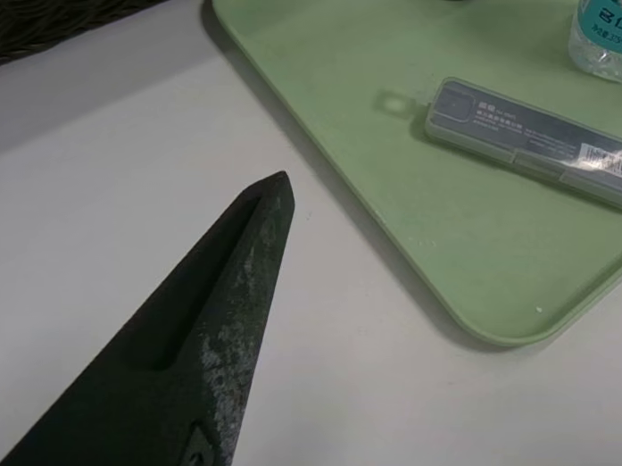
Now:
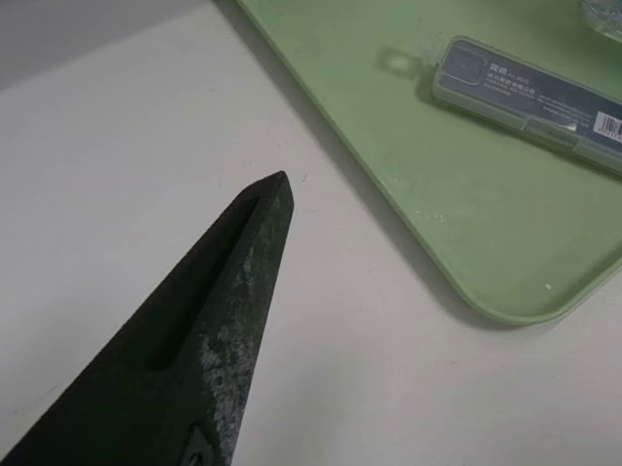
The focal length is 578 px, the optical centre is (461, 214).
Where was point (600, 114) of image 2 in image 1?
[584, 146]
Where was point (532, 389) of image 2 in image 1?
[524, 408]
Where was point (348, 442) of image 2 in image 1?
[348, 461]
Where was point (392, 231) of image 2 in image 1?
[388, 260]
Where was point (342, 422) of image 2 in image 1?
[342, 442]
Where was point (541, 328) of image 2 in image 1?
[532, 350]
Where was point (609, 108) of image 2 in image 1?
[593, 140]
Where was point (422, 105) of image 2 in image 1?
[416, 142]
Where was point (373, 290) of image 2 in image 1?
[371, 316]
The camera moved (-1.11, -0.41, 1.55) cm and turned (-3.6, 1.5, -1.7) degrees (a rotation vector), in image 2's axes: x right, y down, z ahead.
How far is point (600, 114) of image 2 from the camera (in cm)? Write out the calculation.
In image 1: (584, 146)
Lens distortion: small
Corrected for the turn = (584, 146) rotated by (3.6, -1.5, 1.7) degrees = (572, 113)
Disparity in x = 572 - 600 = -28 px
Pixels from centre = 572 - 461 = 111 px
Depth = (focal length * move right - pixels from centre * move ahead) / disparity = (578 * (-1.11) - 111 * 1.55) / (-28) = (-641.58 - 172.05) / (-28) = -813.63 / (-28) = 29.1 cm
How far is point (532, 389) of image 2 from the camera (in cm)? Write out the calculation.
In image 1: (524, 408)
Lens distortion: small
Corrected for the turn = (524, 408) rotated by (3.6, -1.5, 1.7) degrees = (503, 369)
Disparity in x = 503 - 532 = -29 px
Pixels from centre = 503 - 461 = 42 px
Depth = (focal length * move right - pixels from centre * move ahead) / disparity = (578 * (-1.11) - 42 * 1.55) / (-29) = (-641.58 - 65.1) / (-29) = -706.68 / (-29) = 24.4 cm
